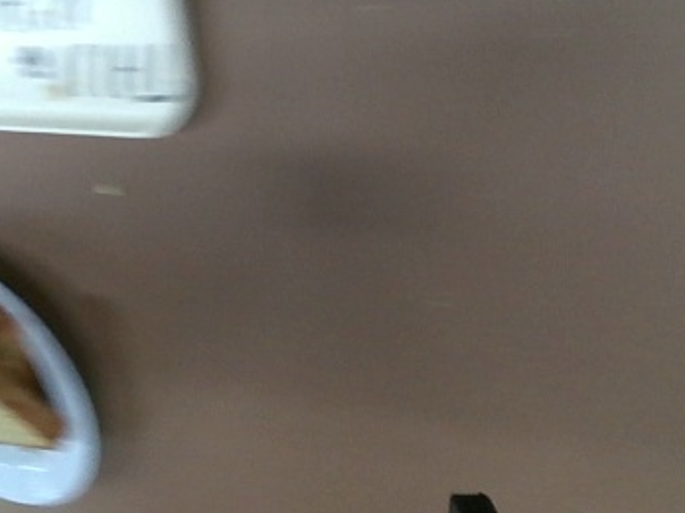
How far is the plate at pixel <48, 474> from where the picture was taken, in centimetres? Maybe 54.2cm.
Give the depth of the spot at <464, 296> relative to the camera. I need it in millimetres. The camera is 382mm from the spot at <464, 296>.
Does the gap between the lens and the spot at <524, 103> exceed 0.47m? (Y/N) N.
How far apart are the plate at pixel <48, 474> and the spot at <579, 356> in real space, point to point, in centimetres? approx 38.3cm
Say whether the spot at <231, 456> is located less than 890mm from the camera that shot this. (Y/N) Y.
